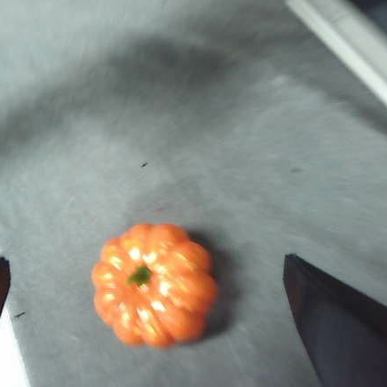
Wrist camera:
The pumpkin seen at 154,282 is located 0.142 m from the end effector's fingertips.
